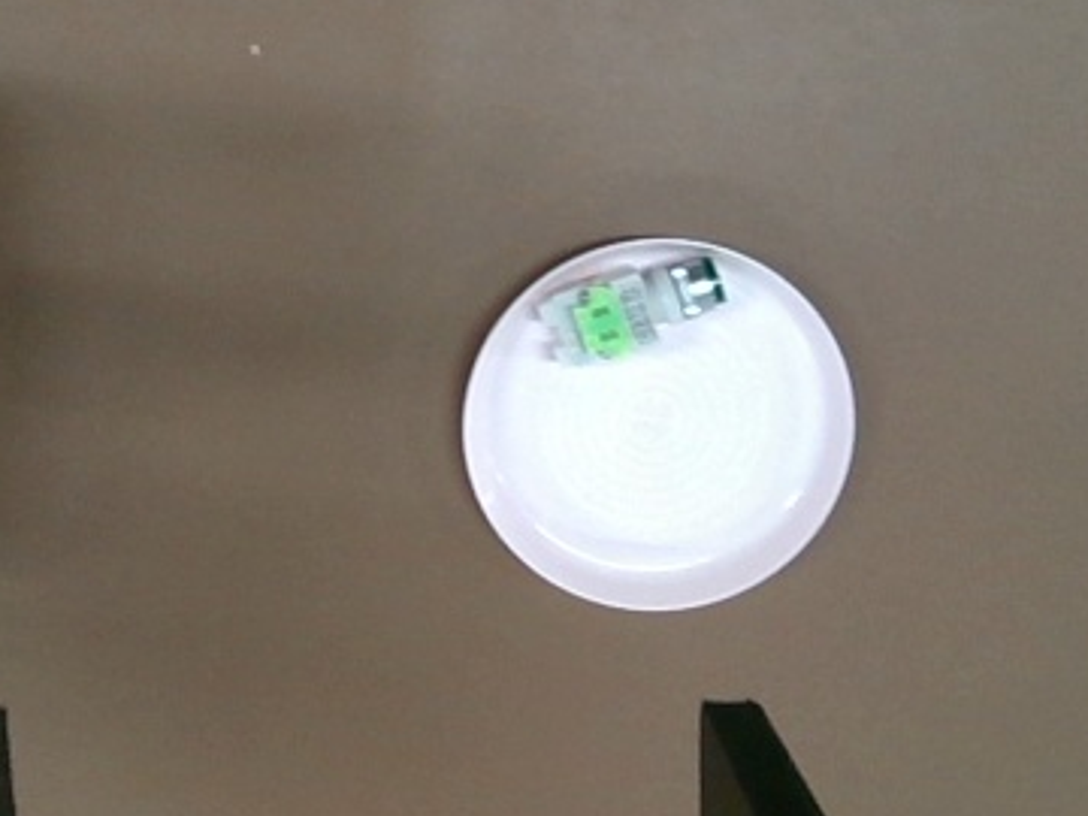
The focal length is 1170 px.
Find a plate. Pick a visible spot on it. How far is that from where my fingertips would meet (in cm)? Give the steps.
Where the fingertips would meet: at (355, 726), depth ≈ 16.4 cm
Plate: at (657, 479), depth ≈ 57.7 cm
Forward = object depth - fingertip depth = 57.7 - 16.4 = 41.3 cm
Right of the fingertips ≈ 12.2 cm
Down from the fingertips ≈ 2.8 cm
Total distance = √(forward² + right² + down²) = √(41.3² + 12.2² + 2.8²) = 43.2 cm
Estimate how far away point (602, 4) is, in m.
0.540
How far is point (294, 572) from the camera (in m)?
0.599
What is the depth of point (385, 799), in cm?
61.9
